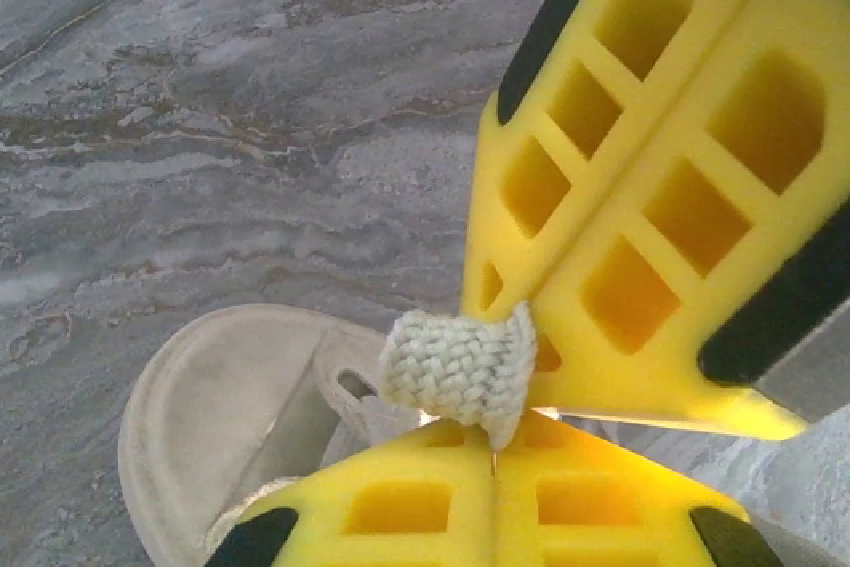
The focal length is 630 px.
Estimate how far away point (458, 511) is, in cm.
6.4
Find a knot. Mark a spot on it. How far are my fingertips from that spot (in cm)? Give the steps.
Where the fingertips would meet: pixel (493, 447), depth ~ 9.3 cm
Knot: pixel (461, 369), depth ~ 7.4 cm
Forward = object depth - fingertip depth = 7.4 - 9.3 = -1.9 cm
Right of the fingertips ~ -0.4 cm
Down from the fingertips ~ -1.6 cm
Straight-line distance = sqrt(forward**2 + right**2 + down**2) = sqrt((-1.9)**2 + (-0.4)**2 + (-1.6)**2) = 2.5 cm
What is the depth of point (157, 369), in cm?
18.7
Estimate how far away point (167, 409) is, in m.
0.179
